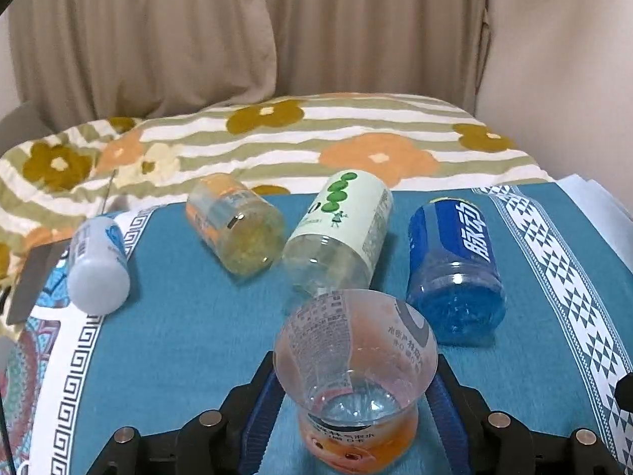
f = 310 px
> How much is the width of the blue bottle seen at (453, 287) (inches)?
Looks like 2.1 inches.
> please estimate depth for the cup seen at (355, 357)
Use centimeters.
Somewhere near 9.3 centimeters.
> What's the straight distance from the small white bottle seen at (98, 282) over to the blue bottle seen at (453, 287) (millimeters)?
I get 259 millimeters.
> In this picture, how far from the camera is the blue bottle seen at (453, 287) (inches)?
About 6.7 inches from the camera.
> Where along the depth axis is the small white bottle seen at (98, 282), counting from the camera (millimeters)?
Somewhere near 181 millimeters.
